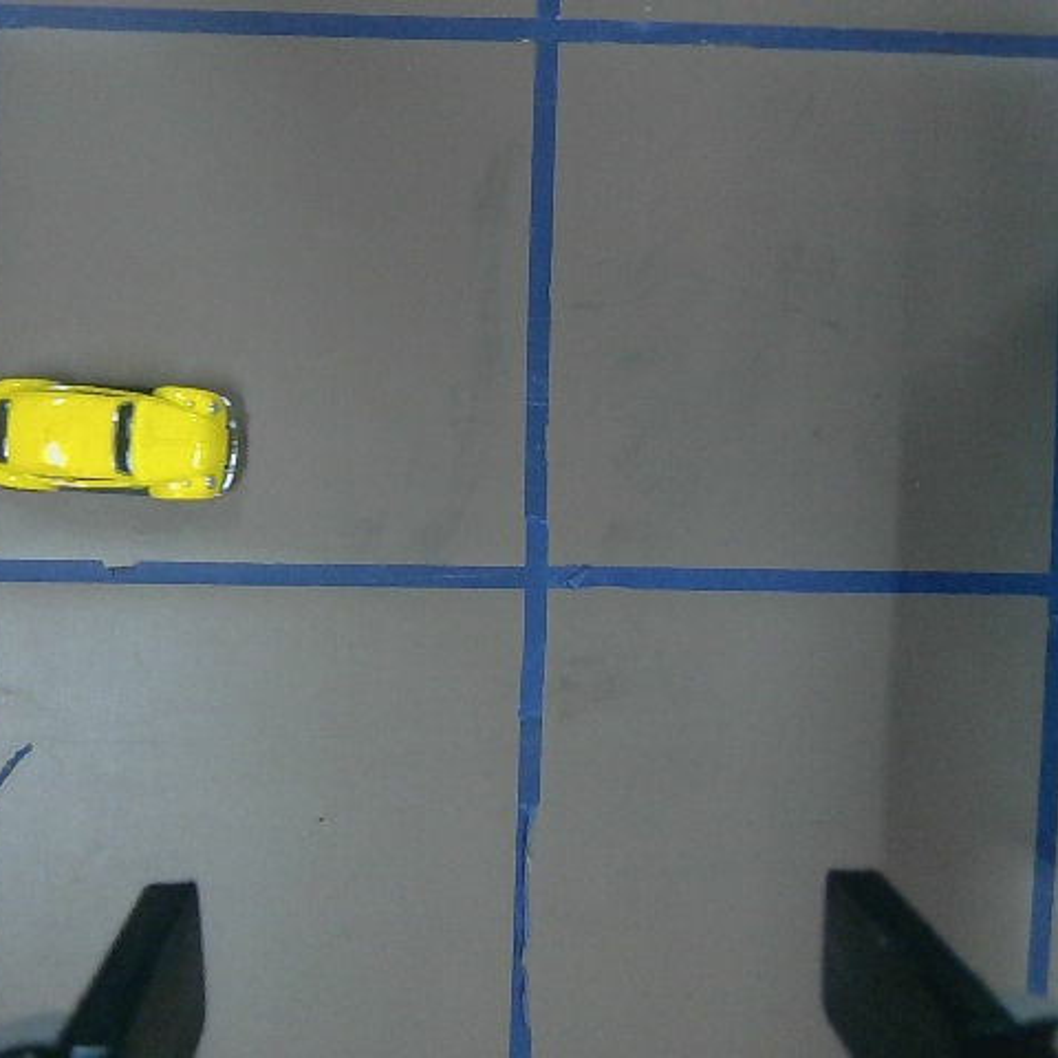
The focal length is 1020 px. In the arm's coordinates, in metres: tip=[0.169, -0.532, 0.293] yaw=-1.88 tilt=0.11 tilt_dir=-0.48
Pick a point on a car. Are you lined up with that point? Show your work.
Car: pixel (45, 435)
Going straight down, the gripper lands at: (447, 671)
Offset right in the image ~ -0.168 m
Offset up in the image ~ 0.104 m
Image right, in the arm's axes = (cos(yaw), sin(yaw)) = (cos(-1.88), sin(-1.88)) = (-0.304, -0.953)
Image up, in the arm's axes = (-sin(yaw), cos(yaw)) = (0.953, -0.304)
Move = offset right * image right + offset up * image up = -0.168 * (-0.304, -0.953) + 0.104 * (0.953, -0.304) = (0.150, 0.128) m
New position = tip + move = (0.169, -0.532) + (0.150, 0.128) = (0.319, -0.404) m
Length of the move = sqrt(0.150**2 + 0.128**2) = 0.197 m
Lined up (within 0.02 m)? 0.197 >= 0.02, so no
